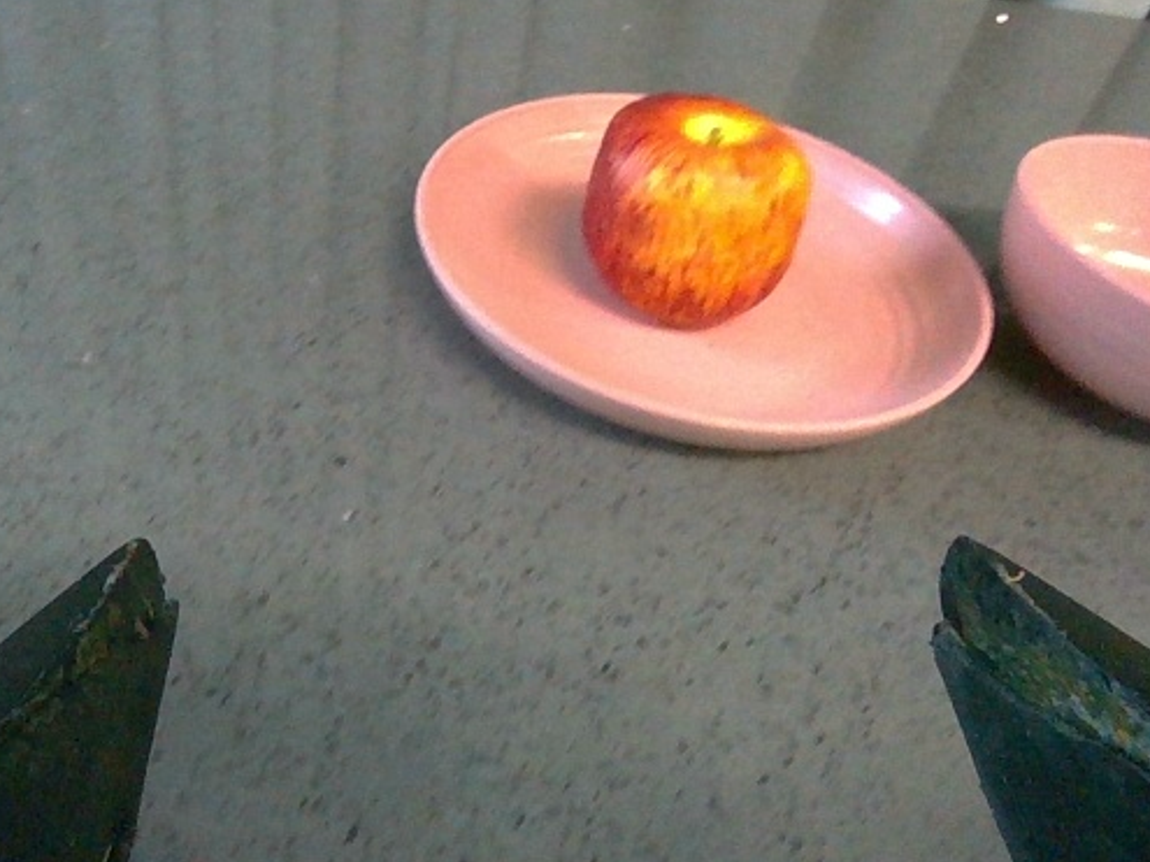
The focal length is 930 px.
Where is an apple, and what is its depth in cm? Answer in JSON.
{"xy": [698, 210], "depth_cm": 27.1}
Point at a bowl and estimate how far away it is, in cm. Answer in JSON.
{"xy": [1109, 275], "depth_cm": 26.4}
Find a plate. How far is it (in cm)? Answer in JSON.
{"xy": [500, 231], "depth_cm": 34.0}
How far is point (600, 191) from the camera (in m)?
0.290
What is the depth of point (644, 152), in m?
0.278
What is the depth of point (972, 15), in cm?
61.0
